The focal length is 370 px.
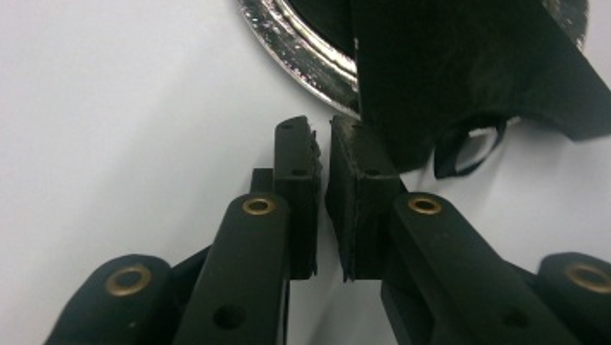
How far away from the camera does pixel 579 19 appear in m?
0.126

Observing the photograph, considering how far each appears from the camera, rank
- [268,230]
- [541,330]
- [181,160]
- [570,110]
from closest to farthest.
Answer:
[541,330] → [268,230] → [570,110] → [181,160]

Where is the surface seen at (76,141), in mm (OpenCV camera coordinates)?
(-73, -10, 117)

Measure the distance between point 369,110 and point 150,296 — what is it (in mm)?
70

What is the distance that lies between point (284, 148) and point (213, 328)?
0.047 metres

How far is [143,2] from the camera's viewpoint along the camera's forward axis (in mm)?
138

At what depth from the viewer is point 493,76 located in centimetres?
9.8

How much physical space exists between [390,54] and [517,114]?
37 millimetres

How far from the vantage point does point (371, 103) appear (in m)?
0.101

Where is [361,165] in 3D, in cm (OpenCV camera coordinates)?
(1.2, -0.1, 8.1)

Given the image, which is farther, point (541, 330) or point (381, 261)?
point (381, 261)

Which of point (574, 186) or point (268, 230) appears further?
point (574, 186)

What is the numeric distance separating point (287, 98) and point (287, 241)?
0.066m

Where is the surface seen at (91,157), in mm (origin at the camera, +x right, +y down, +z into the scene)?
(-67, -5, 114)

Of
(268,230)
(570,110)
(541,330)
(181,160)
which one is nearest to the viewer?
(541,330)

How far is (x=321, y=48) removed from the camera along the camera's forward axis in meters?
0.123

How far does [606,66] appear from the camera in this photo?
4.85 inches

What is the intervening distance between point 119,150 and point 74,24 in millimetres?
59

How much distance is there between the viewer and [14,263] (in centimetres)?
10.2

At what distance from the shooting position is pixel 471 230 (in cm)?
6.7

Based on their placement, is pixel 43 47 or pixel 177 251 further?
pixel 43 47

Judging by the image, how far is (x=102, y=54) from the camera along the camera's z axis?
0.425 ft

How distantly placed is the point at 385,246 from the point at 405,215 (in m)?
0.010
